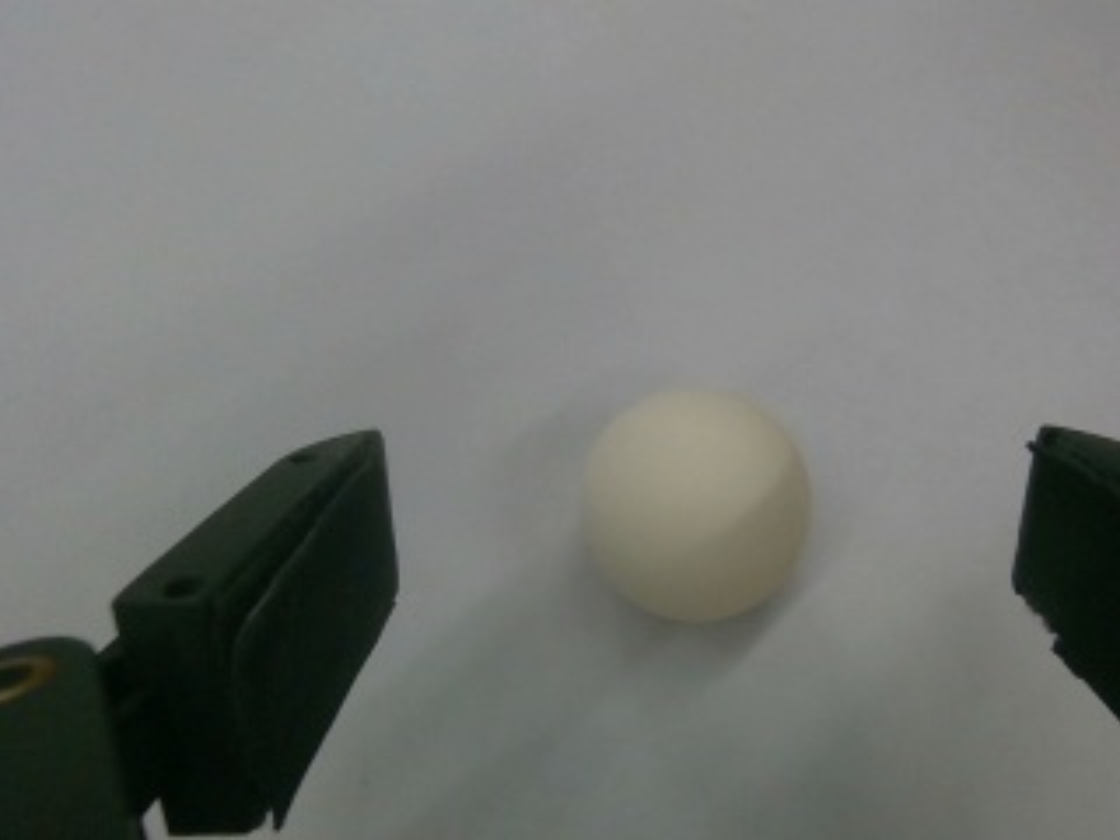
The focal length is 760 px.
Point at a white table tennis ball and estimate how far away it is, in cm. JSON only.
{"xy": [698, 481], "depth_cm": 11.6}
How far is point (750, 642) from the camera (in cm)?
14.3
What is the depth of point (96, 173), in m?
0.18
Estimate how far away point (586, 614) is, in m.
0.14
